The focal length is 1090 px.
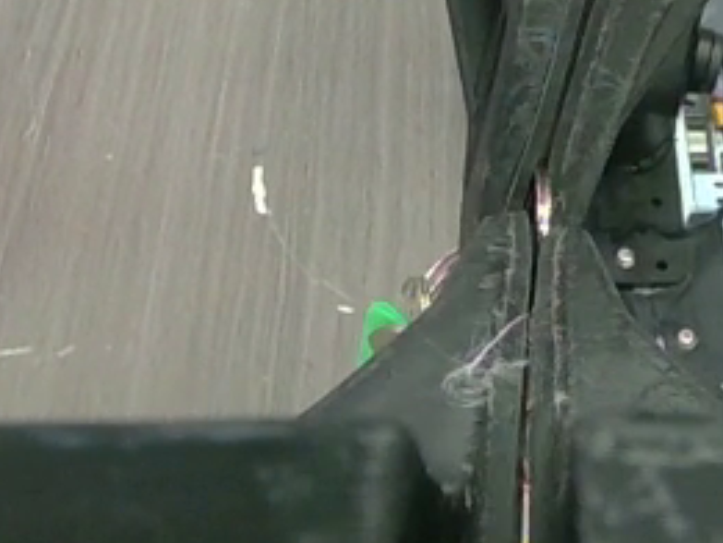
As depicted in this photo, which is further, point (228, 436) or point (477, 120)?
point (477, 120)

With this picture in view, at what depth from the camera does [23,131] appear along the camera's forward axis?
666mm

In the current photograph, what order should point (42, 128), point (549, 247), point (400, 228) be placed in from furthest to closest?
point (42, 128)
point (400, 228)
point (549, 247)

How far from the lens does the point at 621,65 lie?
0.146 meters

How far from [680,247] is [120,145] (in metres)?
0.326

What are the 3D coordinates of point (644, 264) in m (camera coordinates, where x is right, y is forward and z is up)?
(0.152, 0.577, 0.003)

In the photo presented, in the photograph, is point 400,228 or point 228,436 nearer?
point 228,436

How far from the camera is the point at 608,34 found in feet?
0.474

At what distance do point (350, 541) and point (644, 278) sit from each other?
0.555 meters

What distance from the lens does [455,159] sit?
2.069 feet

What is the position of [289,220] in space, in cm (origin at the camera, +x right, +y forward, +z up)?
(-3.9, 62.3, 2.9)

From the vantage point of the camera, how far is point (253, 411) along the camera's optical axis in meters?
0.574

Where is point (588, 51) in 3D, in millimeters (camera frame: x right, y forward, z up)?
(31, 146, 30)

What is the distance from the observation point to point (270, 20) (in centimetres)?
69.0

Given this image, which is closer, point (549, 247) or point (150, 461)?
point (150, 461)

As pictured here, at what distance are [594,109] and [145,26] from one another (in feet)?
1.926

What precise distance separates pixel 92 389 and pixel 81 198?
115mm

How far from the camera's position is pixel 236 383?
0.582 metres

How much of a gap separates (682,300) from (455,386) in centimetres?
50.9

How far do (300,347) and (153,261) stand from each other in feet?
0.320

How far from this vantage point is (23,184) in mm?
649

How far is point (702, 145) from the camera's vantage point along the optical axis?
611mm

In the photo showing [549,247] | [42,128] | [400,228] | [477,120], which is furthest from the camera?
[42,128]
